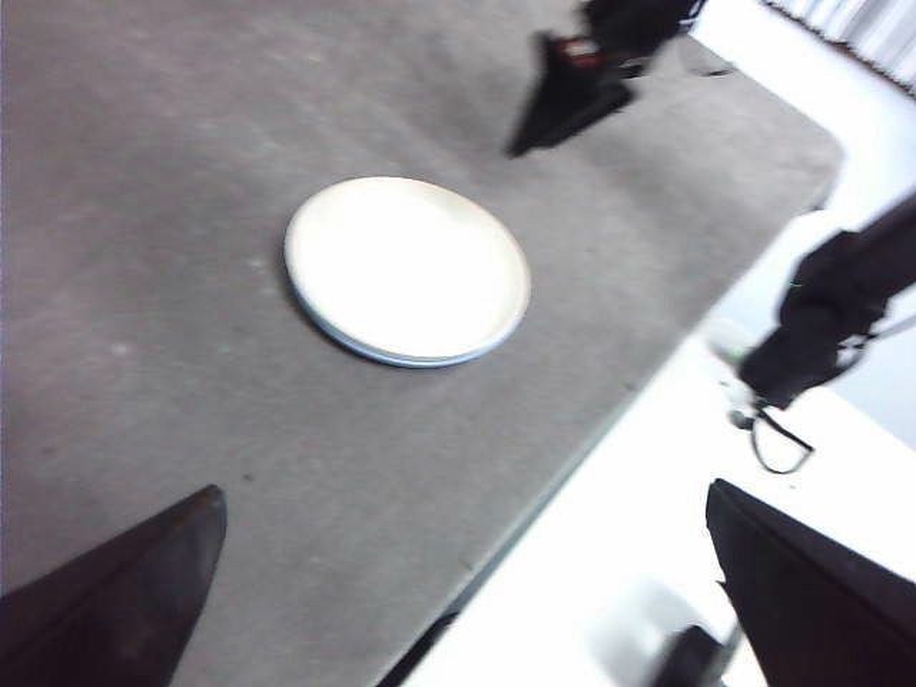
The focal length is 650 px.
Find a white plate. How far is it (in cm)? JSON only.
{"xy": [407, 268], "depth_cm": 56.9}
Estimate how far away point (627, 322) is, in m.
0.614
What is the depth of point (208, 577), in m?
0.116
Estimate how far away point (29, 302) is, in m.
0.471
